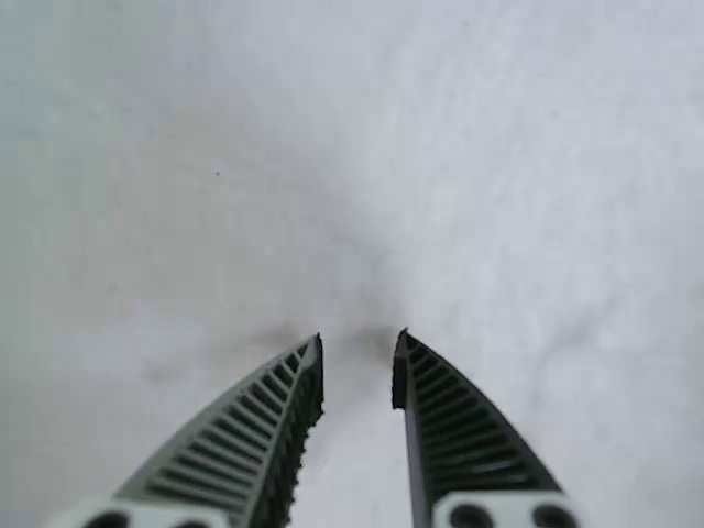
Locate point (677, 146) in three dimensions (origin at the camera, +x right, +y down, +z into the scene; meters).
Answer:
(0.080, -0.030, 0.123)

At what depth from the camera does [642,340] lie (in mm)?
130

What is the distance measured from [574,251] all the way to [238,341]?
89 mm

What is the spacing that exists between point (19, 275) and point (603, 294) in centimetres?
14.9

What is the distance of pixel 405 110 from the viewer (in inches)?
4.77

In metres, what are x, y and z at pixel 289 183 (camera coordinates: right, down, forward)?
(-0.015, -0.021, 0.124)

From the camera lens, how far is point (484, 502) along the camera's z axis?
7.0cm

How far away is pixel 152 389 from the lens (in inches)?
5.14

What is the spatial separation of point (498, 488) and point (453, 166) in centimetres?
7.5

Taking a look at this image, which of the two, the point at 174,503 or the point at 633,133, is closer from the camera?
the point at 174,503

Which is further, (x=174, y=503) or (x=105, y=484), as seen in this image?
(x=105, y=484)

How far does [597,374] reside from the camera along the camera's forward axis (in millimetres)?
131

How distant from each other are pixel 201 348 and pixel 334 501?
5.5 cm

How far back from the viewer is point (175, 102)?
121mm

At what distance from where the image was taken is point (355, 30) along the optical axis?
0.389ft

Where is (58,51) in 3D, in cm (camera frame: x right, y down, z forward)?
(-7.0, -5.2, 11.9)

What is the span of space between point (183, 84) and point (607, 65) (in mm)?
102

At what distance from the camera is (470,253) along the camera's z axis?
0.126 m

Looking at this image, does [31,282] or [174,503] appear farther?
[31,282]

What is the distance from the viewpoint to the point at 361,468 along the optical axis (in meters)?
0.134

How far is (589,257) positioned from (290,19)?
94 mm
